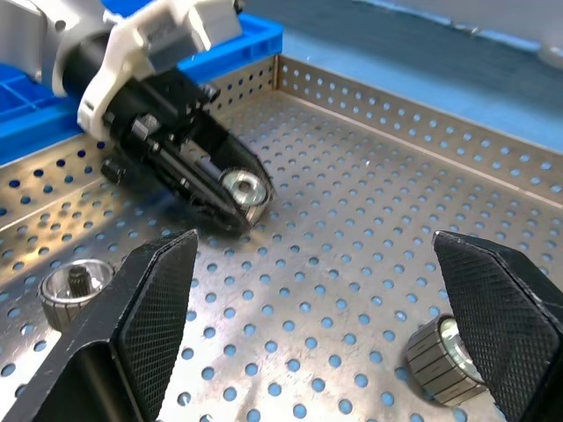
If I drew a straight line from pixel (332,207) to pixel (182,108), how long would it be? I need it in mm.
Approximately 125 mm.
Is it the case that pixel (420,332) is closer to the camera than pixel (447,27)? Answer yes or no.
Yes.
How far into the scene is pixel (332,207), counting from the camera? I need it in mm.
Approximately 257 mm.
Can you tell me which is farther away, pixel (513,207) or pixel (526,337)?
Pixel (513,207).
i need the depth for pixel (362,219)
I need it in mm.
Approximately 249 mm.
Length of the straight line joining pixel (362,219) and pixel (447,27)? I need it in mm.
Approximately 480 mm.
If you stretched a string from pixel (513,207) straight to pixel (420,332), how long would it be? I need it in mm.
Approximately 154 mm.
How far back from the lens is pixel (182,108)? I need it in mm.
Approximately 220 mm.
